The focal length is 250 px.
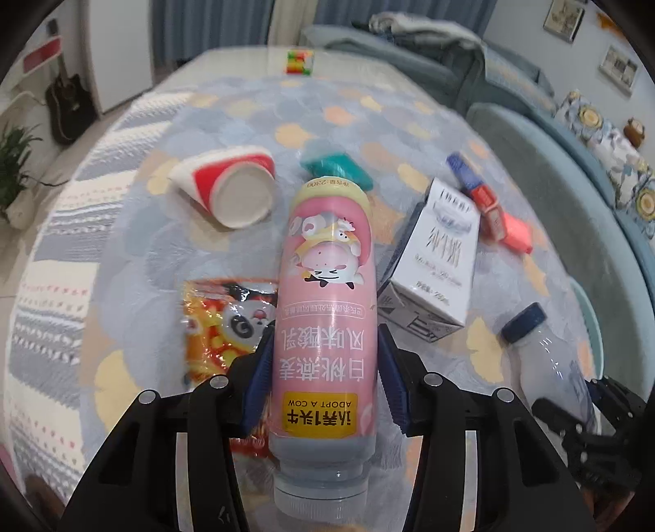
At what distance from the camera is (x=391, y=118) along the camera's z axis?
339 mm

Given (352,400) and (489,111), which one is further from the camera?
(489,111)

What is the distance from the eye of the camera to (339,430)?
8.0cm

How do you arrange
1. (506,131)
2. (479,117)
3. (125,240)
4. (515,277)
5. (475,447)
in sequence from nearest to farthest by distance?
(475,447), (125,240), (515,277), (506,131), (479,117)

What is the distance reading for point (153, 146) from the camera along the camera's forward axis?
0.737 feet

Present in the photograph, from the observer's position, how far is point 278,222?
0.629ft

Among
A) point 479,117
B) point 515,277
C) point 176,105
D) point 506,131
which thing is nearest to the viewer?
point 515,277

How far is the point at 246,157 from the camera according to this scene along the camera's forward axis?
0.170 metres

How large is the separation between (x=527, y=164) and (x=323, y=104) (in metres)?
0.854

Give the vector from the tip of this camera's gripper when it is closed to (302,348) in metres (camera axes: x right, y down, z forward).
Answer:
(-0.009, -0.005, -0.036)

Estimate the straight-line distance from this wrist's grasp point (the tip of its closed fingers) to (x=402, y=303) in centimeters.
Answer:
4.9

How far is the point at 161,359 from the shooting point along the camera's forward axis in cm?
12.2

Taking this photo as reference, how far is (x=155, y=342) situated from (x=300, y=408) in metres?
0.106

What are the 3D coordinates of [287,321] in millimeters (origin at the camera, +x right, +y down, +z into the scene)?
(-16, 21, 102)

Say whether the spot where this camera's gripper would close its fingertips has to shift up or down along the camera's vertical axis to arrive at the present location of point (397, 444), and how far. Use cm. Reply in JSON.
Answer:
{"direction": "down", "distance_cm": 6.9}

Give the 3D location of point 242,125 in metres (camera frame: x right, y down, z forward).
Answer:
(-0.103, -0.176, 0.255)

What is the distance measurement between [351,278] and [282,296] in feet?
0.103

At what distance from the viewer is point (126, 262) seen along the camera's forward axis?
14.8 centimetres

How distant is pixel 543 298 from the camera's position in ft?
0.682

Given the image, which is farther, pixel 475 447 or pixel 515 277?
pixel 515 277

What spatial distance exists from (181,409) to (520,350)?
0.793 feet

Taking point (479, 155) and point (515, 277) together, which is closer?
point (515, 277)

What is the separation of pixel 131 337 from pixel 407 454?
0.189 metres

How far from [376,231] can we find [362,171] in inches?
2.20

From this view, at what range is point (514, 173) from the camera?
2.432 feet

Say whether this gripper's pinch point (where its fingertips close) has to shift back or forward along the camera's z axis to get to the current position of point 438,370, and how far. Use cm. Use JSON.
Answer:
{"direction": "forward", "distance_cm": 2.0}

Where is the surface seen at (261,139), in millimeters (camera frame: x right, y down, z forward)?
(-73, -146, 247)
